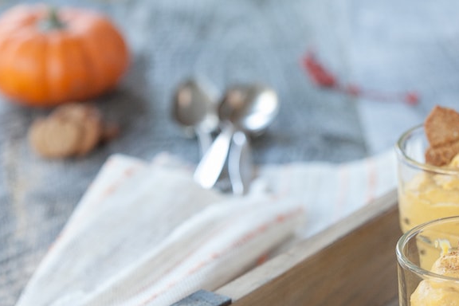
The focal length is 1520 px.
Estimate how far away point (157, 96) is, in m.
1.171
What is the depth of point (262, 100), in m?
1.078
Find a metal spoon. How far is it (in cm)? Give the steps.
Position in the image: (232, 122)
Edges: (208, 187), (261, 84)
Span in pixels = √((261 - 208)² + (187 - 84)²) = 116 px
Actual span ≈ 8.1 cm
Distance from the camera = focal length · actual span / span in pixels = 1520 · 8.1 / 116 = 106.1 cm
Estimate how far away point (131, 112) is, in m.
1.138
